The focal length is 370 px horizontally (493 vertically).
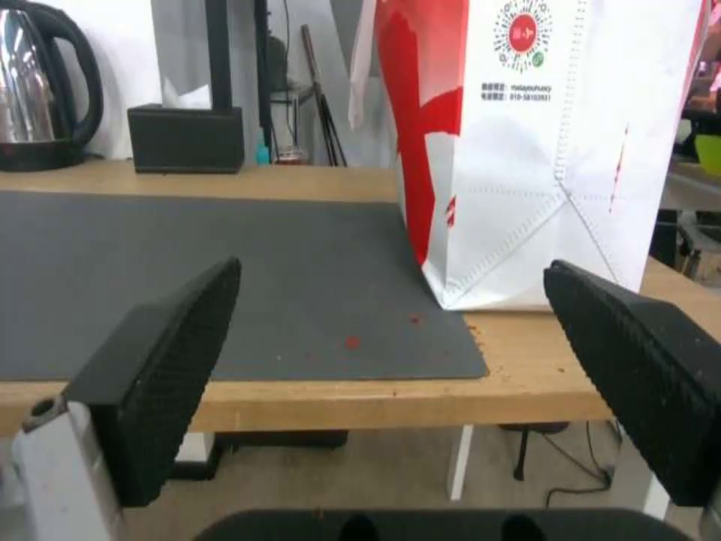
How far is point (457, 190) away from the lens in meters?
0.328

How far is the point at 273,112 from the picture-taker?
6.006 feet

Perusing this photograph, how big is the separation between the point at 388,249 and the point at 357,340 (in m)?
0.182

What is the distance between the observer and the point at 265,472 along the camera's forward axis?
47.90 inches

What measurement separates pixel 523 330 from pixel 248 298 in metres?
0.263

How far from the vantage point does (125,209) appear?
0.542 meters

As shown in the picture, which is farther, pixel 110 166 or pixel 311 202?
pixel 110 166

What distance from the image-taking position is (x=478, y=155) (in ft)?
1.042

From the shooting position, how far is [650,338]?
8.1 cm

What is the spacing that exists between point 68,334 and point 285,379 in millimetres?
184

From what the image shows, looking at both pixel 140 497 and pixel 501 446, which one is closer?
pixel 140 497

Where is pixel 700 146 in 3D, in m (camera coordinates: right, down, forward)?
(0.932, -0.258, 1.002)

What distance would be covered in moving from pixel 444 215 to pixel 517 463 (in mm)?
1174

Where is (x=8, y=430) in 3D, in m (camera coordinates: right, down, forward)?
(-0.238, 0.080, 0.242)

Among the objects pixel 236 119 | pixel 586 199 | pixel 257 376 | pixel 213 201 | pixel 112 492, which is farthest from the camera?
pixel 236 119

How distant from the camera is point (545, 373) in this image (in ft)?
0.954

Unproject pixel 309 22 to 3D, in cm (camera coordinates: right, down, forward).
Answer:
(-39.2, -134.1, 261.6)

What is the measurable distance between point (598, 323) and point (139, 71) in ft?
3.116

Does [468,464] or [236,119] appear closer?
[236,119]

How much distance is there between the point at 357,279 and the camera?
403 mm

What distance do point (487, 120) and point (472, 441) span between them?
121.3 centimetres

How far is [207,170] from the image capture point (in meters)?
0.759

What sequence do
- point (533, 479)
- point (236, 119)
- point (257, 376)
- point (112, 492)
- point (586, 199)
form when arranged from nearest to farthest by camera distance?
point (112, 492) → point (257, 376) → point (586, 199) → point (236, 119) → point (533, 479)
